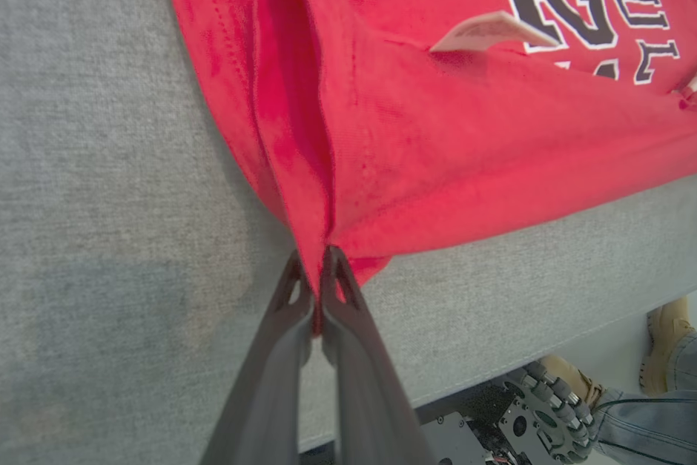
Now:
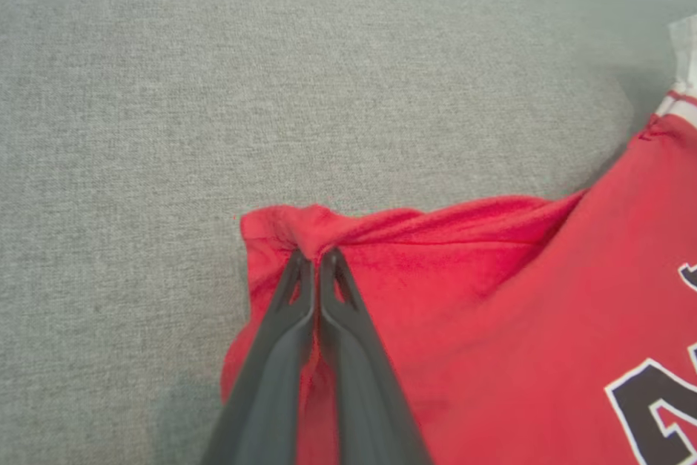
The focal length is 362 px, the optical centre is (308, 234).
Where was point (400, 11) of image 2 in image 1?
out of view
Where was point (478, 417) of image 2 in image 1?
out of view
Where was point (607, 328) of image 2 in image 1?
out of view
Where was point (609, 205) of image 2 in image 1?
out of view
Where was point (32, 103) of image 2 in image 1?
out of view
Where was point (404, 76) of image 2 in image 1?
out of view
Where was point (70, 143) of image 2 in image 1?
out of view
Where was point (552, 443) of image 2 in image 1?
out of view
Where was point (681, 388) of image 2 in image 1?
[561, 8]
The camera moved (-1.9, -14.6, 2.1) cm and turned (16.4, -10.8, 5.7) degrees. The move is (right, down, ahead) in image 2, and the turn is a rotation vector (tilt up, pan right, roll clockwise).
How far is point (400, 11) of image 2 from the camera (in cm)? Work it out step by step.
In image 1: out of view, so can't triangulate
Depth by eye: about 22.3 cm
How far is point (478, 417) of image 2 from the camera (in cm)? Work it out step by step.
In image 1: out of view, so can't triangulate
Depth by eye: about 13.1 cm
